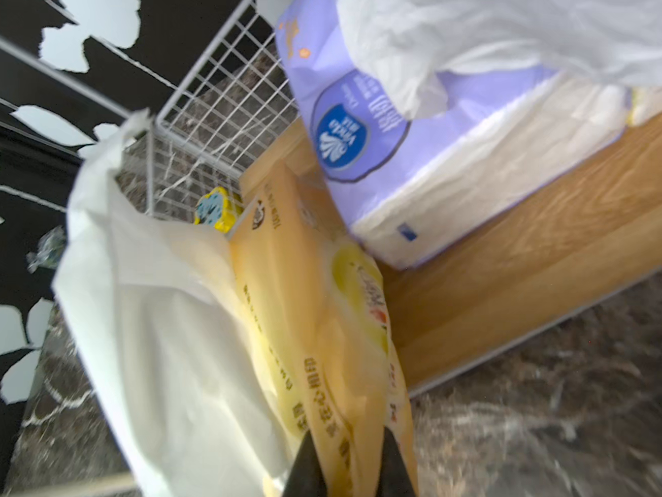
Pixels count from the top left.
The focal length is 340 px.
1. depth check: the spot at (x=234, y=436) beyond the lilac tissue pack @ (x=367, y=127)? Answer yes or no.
no
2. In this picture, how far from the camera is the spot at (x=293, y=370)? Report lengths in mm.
Estimated at 85 millimeters.
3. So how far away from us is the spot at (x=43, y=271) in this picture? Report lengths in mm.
Looks like 555 millimeters.
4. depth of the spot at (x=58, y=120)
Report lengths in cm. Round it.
Roughly 51 centimeters.
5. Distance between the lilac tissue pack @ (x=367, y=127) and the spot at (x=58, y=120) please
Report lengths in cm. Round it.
My estimate is 58 centimeters.
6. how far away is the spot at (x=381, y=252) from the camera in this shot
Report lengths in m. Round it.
It's roughly 0.14 meters from the lens.
